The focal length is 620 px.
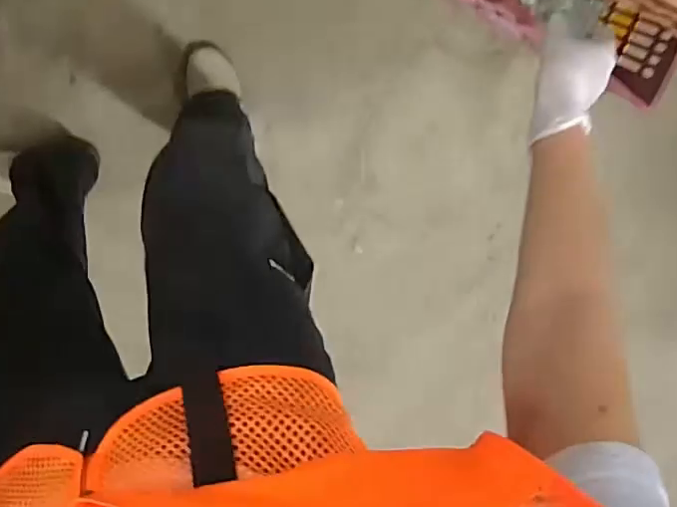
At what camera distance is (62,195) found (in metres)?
0.92

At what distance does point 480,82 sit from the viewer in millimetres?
1168

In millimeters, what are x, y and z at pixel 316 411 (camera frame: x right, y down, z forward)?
(-14, 125, 475)

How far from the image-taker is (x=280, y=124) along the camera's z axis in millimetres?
1161

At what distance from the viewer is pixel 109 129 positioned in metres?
1.07

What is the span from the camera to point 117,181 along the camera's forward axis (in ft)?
3.69

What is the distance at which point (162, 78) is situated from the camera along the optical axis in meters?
1.06

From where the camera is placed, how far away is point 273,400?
467 millimetres

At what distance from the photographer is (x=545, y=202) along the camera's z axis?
44.7 centimetres

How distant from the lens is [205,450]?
0.41 m

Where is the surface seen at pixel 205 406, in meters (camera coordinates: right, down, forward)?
(-0.094, 0.115, 0.438)

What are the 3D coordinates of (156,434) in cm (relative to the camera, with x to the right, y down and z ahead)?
(-12.8, 13.7, 42.5)
